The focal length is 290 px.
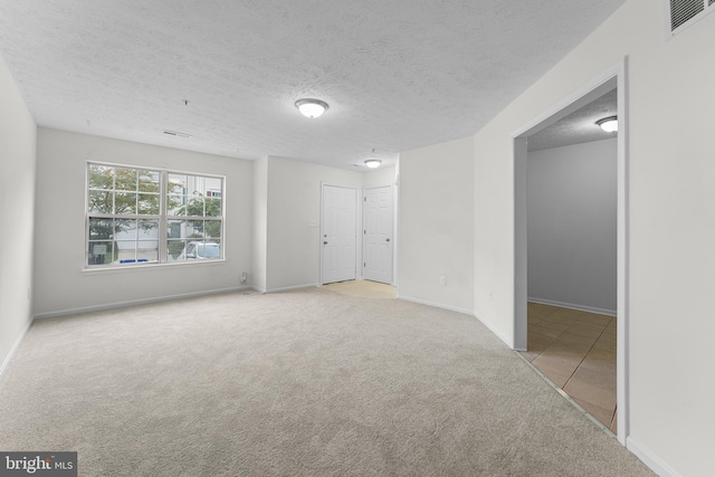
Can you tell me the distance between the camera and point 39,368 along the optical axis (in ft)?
8.44

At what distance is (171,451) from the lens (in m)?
1.62

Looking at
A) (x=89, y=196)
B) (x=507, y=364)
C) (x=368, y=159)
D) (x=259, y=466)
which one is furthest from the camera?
(x=368, y=159)

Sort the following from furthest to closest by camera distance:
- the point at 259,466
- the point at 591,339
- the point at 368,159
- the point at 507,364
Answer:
the point at 368,159 > the point at 591,339 > the point at 507,364 > the point at 259,466

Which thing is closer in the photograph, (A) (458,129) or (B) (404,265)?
(A) (458,129)

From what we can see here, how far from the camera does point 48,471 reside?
59.4 inches

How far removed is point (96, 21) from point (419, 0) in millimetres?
2103

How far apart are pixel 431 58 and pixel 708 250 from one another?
205 cm

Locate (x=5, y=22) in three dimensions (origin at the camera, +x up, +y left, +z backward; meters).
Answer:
(1.44, 2.35, -1.96)

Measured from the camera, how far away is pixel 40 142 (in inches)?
156

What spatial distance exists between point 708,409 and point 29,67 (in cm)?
502

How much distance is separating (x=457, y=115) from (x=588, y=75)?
5.05 ft

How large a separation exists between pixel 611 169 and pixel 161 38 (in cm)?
571

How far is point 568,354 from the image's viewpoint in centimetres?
297

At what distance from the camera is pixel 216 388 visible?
229cm

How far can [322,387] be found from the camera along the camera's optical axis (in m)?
2.31

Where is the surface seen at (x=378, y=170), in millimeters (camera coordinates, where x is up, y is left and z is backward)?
(1570, -476, -6777)

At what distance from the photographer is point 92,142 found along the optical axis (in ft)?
14.1

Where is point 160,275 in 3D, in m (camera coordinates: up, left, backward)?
(-0.62, 3.30, -4.93)

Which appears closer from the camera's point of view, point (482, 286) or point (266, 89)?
point (266, 89)

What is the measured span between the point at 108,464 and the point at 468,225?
4.20 m

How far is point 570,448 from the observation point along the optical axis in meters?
1.67

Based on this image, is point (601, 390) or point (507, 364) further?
point (507, 364)
